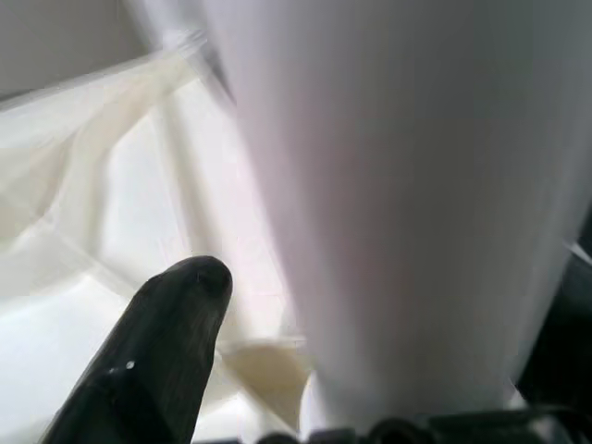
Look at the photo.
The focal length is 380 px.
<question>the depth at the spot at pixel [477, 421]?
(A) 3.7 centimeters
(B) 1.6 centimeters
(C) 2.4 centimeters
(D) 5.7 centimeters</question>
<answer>(D)</answer>
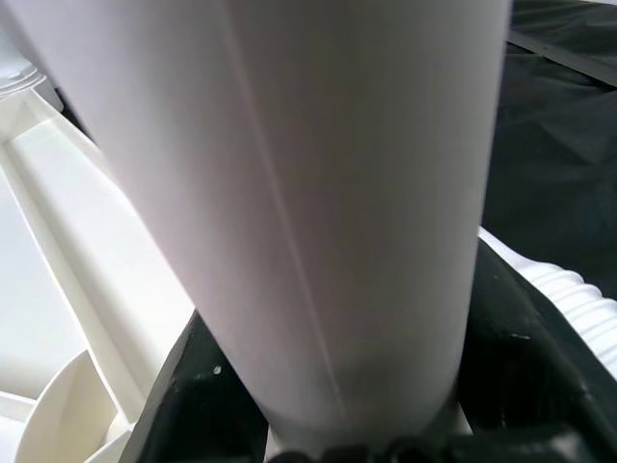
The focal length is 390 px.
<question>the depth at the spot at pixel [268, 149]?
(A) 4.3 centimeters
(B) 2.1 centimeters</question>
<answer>(A)</answer>
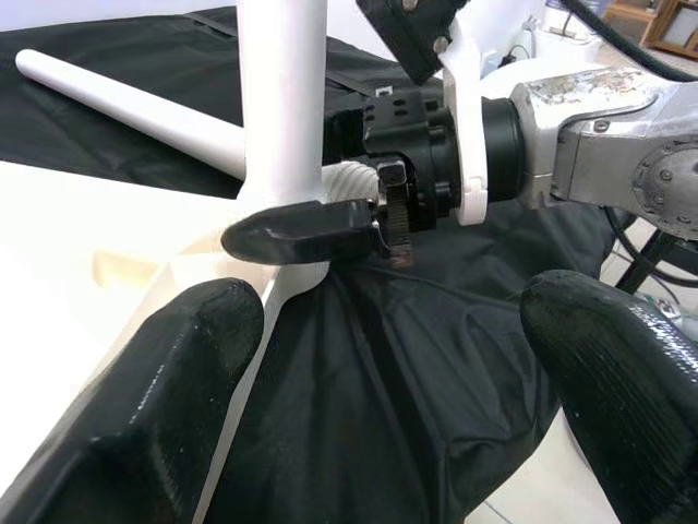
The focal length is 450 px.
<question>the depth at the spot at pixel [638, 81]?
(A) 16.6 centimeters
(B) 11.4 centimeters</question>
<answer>(A)</answer>
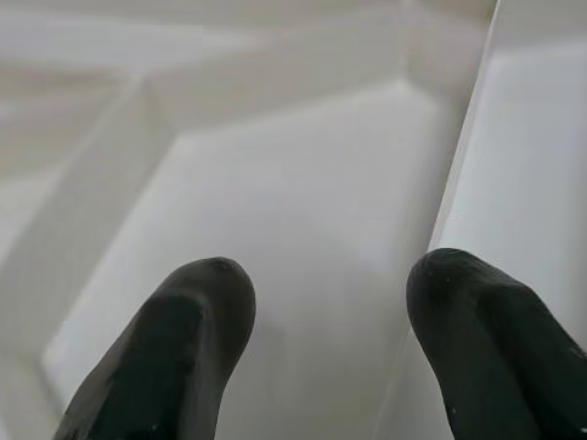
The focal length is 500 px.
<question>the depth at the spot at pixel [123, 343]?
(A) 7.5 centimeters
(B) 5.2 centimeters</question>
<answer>(A)</answer>
